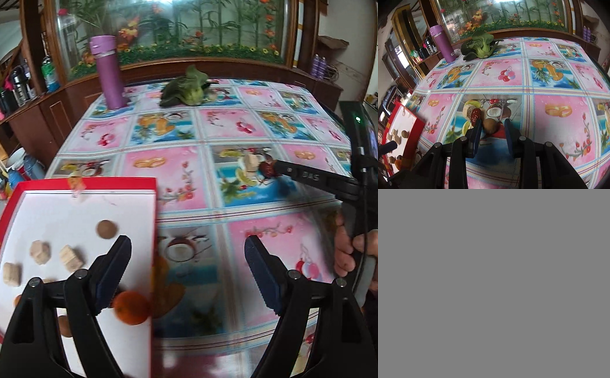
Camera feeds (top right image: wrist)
Judging from the image, how far is the point at (440, 121) from the beige chunk at (468, 110)? A rough figure will do. Answer in a sentence.
The beige chunk at (468, 110) lies at a distance from the point at (440, 121) of about 7 centimeters.

Judging from the image, how far is the point at (430, 94) from the red date at (475, 114)? A rough figure will do. Answer in a sentence.
The red date at (475, 114) lies at a distance from the point at (430, 94) of about 21 centimeters.

Judging from the image, how far is the brown round fruit at (489, 125) from the point at (497, 78)? A rough figure will do. Answer in a sentence.
The point at (497, 78) lies at a distance from the brown round fruit at (489, 125) of about 12 centimeters.

Judging from the image, how far is the point at (451, 108) from the point at (495, 77)? A rough figure will do. Answer in a sentence.
The point at (495, 77) lies at a distance from the point at (451, 108) of about 12 centimeters.

